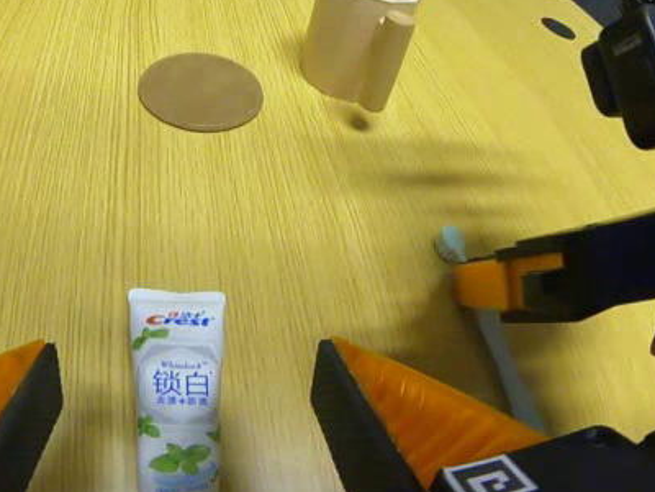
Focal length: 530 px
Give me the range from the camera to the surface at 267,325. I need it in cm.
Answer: 24.5
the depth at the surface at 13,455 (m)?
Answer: 0.097
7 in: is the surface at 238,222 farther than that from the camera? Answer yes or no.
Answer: Yes
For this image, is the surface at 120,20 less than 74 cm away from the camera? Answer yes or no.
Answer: Yes
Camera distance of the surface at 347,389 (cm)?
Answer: 13.1
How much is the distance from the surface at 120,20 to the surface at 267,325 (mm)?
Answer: 293
